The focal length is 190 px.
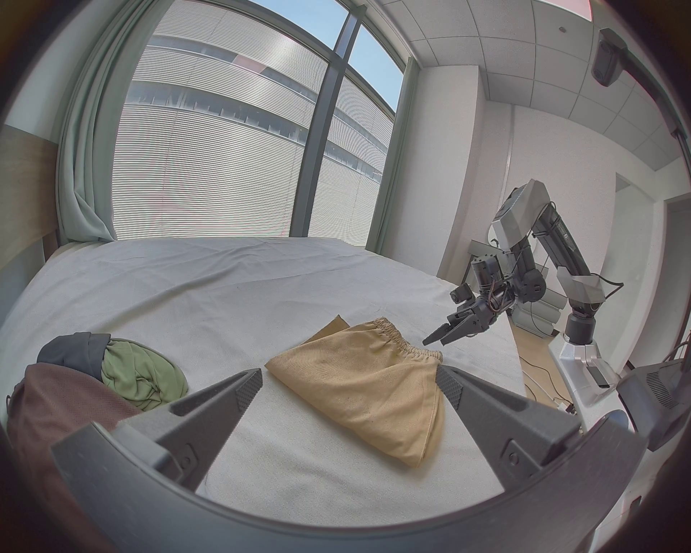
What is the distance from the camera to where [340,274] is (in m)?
0.770

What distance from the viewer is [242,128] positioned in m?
0.893

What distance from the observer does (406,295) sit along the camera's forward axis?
0.706 m

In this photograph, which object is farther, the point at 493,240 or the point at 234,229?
the point at 493,240

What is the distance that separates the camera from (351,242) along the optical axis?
2.027 metres

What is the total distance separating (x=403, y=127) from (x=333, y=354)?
2.440 m

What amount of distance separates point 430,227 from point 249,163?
70.77 inches

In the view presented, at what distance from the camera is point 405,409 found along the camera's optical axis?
204mm

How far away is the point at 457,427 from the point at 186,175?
4.725ft

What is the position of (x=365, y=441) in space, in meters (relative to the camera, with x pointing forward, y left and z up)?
(0.190, -0.025, -0.211)

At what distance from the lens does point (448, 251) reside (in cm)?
200.2

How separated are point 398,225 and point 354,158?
0.881 meters

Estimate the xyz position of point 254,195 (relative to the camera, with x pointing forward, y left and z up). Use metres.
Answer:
(1.159, 0.628, 0.567)

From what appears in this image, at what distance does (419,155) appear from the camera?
1.798m

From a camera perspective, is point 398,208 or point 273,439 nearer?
point 273,439

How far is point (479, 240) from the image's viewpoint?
216.3cm

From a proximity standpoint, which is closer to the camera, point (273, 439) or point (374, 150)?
point (273, 439)

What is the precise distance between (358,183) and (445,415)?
1.956m

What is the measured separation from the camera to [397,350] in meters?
0.348

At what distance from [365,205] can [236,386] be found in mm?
2113

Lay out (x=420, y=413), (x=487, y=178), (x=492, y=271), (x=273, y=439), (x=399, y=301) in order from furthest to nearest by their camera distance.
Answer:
(x=487, y=178)
(x=399, y=301)
(x=492, y=271)
(x=420, y=413)
(x=273, y=439)

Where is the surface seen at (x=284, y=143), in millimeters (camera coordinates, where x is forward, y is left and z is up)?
(1168, 451, 987)

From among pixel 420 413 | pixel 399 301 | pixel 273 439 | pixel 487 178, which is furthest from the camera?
pixel 487 178
